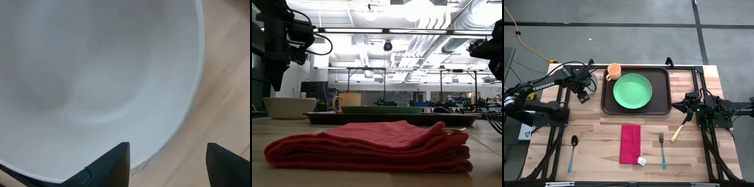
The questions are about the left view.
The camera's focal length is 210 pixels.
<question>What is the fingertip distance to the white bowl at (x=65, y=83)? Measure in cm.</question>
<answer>12.8 cm.</answer>
